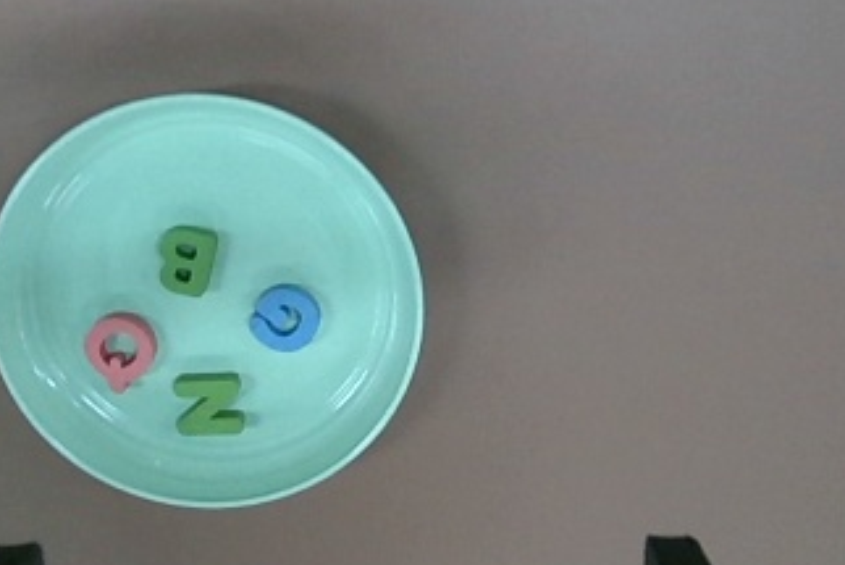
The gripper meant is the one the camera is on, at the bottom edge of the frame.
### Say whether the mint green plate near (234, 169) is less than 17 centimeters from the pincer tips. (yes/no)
No.

